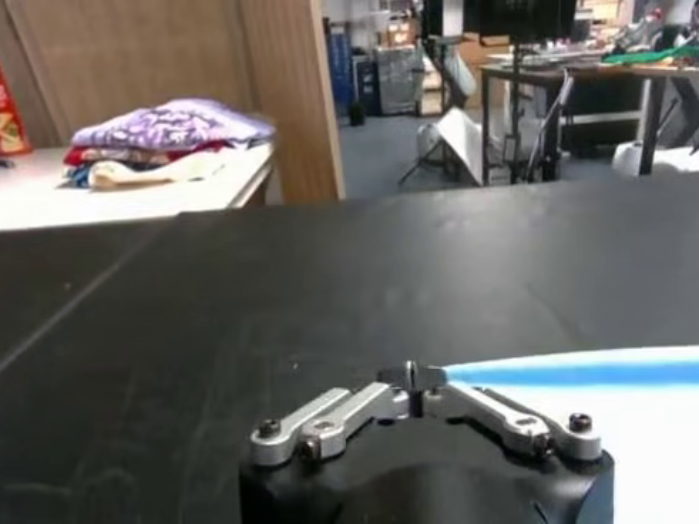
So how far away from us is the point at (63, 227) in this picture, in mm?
561 millimeters.
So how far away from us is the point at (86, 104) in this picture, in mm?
1207 millimeters.
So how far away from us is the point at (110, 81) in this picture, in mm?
1198 millimeters.
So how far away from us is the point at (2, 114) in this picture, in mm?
1043 millimeters.
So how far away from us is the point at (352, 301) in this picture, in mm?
329 millimeters.
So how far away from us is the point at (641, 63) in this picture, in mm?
1564 millimeters.
